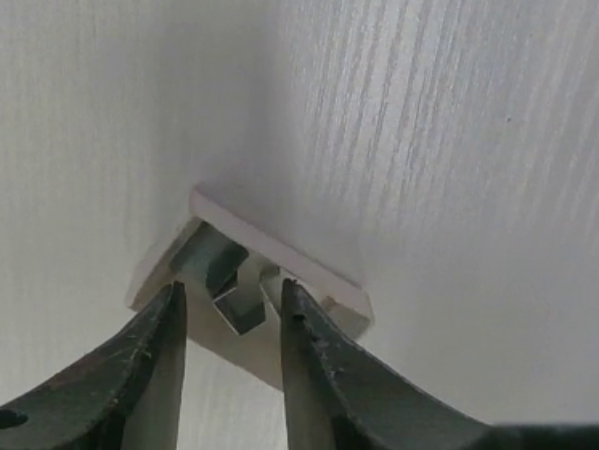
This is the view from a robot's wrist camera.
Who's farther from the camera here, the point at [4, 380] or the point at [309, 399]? The point at [4, 380] sits farther back.
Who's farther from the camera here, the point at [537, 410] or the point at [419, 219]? The point at [537, 410] sits farther back.
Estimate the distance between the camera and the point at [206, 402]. Estimated at 0.18 m.
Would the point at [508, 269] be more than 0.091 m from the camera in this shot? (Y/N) Y
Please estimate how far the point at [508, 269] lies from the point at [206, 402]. Around 0.09 m.
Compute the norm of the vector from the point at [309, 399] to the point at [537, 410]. 0.12 m or so.
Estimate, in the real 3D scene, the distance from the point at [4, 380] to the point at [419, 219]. ~0.12 m
